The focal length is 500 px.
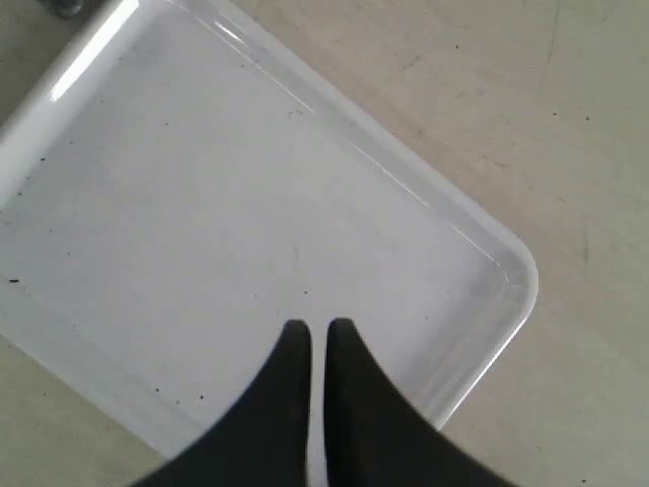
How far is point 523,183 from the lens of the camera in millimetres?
262

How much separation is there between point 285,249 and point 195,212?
1.96 inches

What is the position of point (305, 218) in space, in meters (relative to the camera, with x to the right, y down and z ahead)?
(-0.009, -0.002, 0.258)

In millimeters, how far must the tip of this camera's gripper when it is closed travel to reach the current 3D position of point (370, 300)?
143

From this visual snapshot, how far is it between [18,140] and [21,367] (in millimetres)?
114

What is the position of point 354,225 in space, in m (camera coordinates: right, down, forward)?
(0.016, 0.002, 0.259)

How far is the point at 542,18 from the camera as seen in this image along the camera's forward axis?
25.9 cm

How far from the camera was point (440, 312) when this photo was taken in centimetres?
26.2

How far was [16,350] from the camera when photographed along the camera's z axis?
25.6 cm

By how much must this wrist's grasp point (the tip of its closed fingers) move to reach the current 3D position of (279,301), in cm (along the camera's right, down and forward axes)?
(-2.2, 0.9, 13.9)

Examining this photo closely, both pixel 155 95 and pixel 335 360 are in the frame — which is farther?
pixel 155 95

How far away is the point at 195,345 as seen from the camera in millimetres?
258

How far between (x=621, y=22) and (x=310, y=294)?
0.213 m

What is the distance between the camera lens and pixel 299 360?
0.311 feet

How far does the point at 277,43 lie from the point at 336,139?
2.18 inches

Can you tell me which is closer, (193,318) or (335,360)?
(335,360)

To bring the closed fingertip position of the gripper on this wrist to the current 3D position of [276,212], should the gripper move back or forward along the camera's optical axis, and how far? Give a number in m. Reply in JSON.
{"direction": "forward", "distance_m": 0.137}

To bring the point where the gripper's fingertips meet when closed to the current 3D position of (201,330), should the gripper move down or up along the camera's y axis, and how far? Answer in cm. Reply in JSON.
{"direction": "down", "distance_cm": 2.4}

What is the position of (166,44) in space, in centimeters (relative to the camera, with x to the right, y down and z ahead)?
(-7.8, -8.9, 25.2)

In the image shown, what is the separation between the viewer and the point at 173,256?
10.09 inches

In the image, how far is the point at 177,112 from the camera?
0.254 meters

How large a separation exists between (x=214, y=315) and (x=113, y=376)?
2.36 inches

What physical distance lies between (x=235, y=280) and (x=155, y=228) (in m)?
0.048

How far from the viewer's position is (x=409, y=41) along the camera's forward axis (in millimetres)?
257

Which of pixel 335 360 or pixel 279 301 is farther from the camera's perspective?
pixel 279 301
